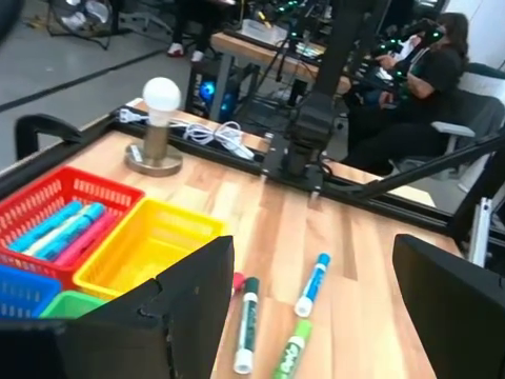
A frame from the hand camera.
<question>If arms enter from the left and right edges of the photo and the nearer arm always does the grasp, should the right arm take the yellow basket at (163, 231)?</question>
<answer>no</answer>
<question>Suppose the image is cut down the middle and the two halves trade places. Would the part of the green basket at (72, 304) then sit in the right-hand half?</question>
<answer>yes</answer>
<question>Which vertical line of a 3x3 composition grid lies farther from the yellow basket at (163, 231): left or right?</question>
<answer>right</answer>
